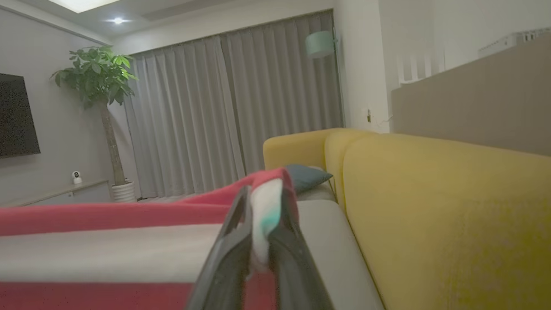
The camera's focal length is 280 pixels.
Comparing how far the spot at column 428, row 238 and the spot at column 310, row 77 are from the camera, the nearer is the spot at column 428, row 238.
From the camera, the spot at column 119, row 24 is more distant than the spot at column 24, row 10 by 3.4 feet.
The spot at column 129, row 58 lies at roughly 12.0 feet from the camera.
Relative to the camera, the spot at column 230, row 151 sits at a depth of 12.5 feet.
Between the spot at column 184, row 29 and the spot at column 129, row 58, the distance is 2.8 feet.
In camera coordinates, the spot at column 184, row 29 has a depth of 12.1 feet.
